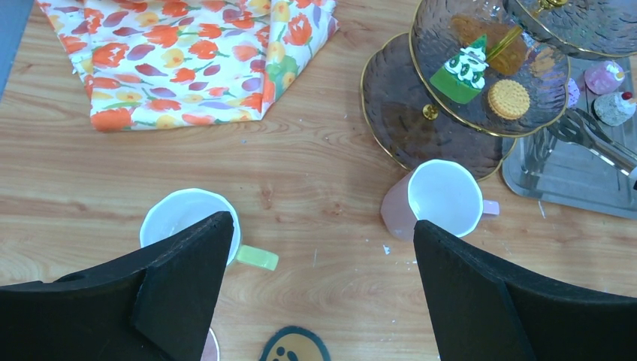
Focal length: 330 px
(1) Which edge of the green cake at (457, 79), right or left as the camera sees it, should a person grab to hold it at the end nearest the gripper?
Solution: Left.
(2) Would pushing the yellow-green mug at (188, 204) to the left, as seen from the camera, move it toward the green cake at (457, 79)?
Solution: No.
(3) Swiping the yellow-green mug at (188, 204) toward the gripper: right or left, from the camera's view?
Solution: Right.
